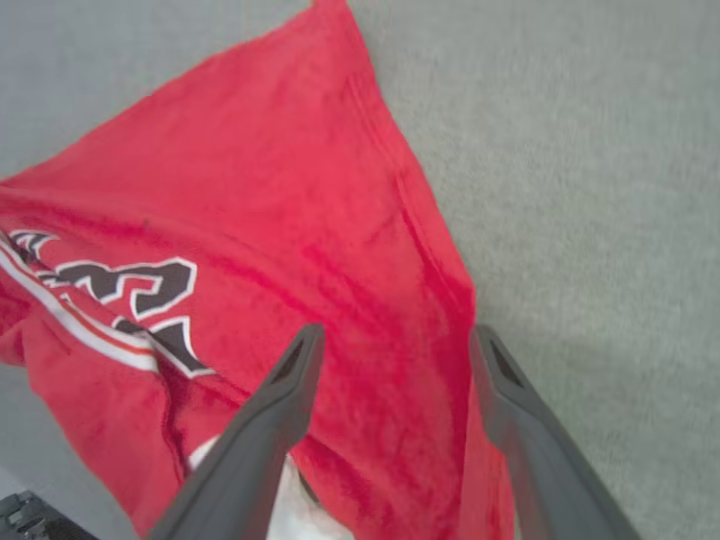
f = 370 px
Operator: Distance of the point at (22,453) from the lens?
A) 0.229 metres B) 0.377 metres
Robot: A
Operator: What distance is the point at (133,430) from the camera at?
A) 0.096 metres B) 0.178 metres
Robot: B
Operator: Camera distance of the point at (687,104)?
A) 0.173 metres B) 0.087 metres C) 0.044 metres D) 0.022 metres
Robot: A
Operator: Need depth of the point at (225,359) from the camera.
A) 0.116 metres B) 0.176 metres
Robot: B
